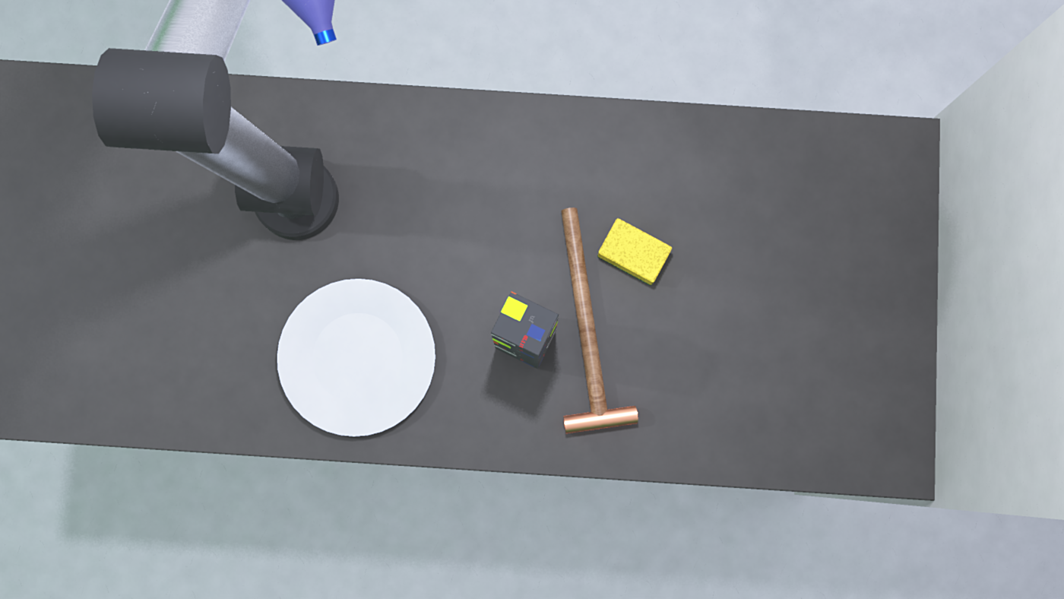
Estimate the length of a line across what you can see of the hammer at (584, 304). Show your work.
True span ≈ 34.1 cm
Edge pixels: (570, 207), (602, 428)
Span in the image = √((602 − 570)² + (428 − 207)²) = 223 px
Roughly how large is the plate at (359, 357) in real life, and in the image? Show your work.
True span ≈ 23.8 cm
Edge pixels: (277, 357), (434, 357)
Span in the image = 434 − 277 = 157 px
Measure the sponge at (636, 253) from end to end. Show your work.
True span ≈ 9.5 cm
Edge pixels: (606, 237), (661, 266)
Span in the image = √((661 − 606)² + (266 − 237)²) = 62 px
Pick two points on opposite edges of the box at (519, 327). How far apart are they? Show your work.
True span ≈ 7.7 cm
Edge pixels: (499, 317), (550, 342)
Span in the image = √((550 − 499)² + (342 − 317)²) = 57 px
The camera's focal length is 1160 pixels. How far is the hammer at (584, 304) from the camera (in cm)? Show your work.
Depth = focal length × true span / span in the image = 1160 × 34.1 / 223 = 177.4 cm
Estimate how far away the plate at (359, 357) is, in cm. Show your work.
Depth = focal length × true span / span in the image = 1160 × 23.8 / 157 = 175.8 cm
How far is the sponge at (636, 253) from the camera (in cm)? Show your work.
Depth = focal length × true span / span in the image = 1160 × 9.5 / 62 = 177.7 cm
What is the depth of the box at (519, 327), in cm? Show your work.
Depth = focal length × true span / span in the image = 1160 × 7.7 / 57 = 156.7 cm
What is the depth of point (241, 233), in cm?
181.0
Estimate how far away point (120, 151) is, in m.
1.829
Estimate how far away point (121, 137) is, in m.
1.141
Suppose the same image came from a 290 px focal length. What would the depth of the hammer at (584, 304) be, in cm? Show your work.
Depth = focal length × true span / span in the image = 290 × 34.1 / 223 = 44.3 cm
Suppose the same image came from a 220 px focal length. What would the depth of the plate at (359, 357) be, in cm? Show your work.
Depth = focal length × true span / span in the image = 220 × 23.8 / 157 = 33.4 cm
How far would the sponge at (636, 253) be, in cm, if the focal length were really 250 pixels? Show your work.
Depth = focal length × true span / span in the image = 250 × 9.5 / 62 = 38.3 cm
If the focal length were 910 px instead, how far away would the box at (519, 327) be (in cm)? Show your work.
Depth = focal length × true span / span in the image = 910 × 7.7 / 57 = 122.9 cm
